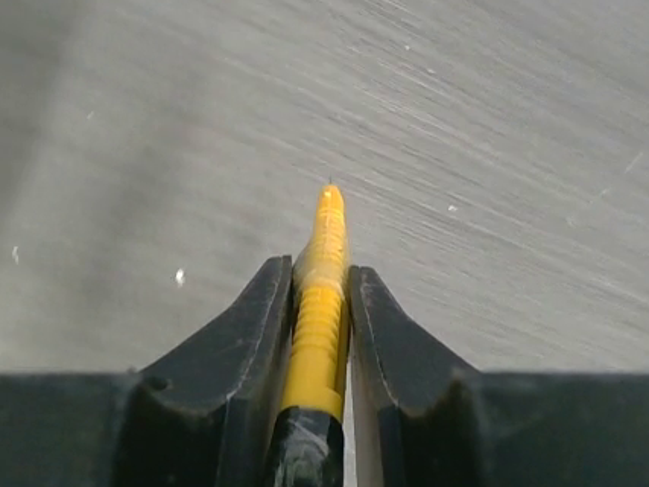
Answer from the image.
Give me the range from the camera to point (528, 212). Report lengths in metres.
About 0.389 m.

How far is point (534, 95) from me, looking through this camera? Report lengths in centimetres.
It's roughly 40.0 cm from the lens.

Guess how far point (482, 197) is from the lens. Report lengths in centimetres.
It's 38.0 cm away.

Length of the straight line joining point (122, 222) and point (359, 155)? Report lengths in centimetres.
It comes to 14.1 cm.

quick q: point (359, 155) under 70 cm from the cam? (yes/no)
Yes.

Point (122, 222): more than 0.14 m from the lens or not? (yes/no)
Yes.

